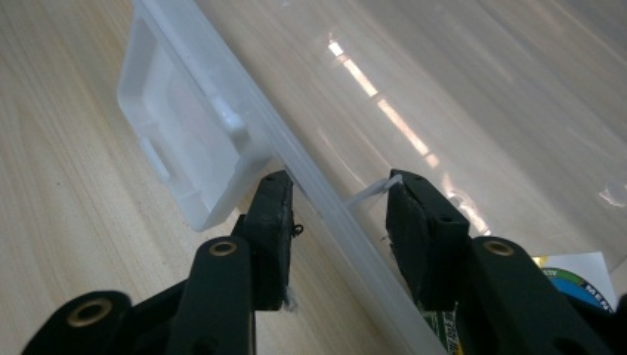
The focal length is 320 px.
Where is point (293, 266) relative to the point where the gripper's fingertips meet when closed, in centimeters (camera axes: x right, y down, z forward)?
(-1.9, 3.9, 4.9)

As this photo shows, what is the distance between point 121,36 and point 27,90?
6.3 centimetres

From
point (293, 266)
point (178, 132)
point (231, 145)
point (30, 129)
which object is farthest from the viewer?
point (30, 129)

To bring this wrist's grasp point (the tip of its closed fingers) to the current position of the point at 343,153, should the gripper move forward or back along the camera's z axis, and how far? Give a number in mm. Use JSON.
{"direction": "forward", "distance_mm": 67}

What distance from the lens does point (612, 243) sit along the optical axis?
0.547ft

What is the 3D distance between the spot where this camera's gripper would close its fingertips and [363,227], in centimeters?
6.0

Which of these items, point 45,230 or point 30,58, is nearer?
point 45,230

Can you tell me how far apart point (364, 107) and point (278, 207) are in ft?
0.405

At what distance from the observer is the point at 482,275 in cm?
6.3

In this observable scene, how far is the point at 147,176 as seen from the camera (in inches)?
6.87

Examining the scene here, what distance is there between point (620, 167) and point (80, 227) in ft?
0.970

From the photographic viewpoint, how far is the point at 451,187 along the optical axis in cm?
17.5

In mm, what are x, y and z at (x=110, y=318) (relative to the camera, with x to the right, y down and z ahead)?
(-36, 25, 56)

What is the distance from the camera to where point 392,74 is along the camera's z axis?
0.195 metres

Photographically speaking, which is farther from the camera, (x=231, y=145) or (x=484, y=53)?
(x=484, y=53)

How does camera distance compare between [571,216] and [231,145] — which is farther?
[571,216]

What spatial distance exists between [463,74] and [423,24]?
0.043 meters

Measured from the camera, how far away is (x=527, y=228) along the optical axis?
0.553 feet

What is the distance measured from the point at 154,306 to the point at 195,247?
10.3 cm

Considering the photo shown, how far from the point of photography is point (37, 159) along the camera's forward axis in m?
0.177

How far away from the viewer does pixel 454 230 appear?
7.4 cm

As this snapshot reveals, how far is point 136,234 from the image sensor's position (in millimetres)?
165

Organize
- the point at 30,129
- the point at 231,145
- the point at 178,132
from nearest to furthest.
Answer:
the point at 231,145 → the point at 178,132 → the point at 30,129

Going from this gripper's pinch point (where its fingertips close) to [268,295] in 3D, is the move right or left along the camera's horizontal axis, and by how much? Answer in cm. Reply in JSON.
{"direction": "left", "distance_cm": 2.0}

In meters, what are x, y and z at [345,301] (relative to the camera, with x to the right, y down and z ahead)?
(0.016, 0.061, 0.157)

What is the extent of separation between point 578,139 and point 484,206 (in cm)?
7.3

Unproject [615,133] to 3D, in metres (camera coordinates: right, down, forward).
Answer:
(0.176, -0.025, 0.186)
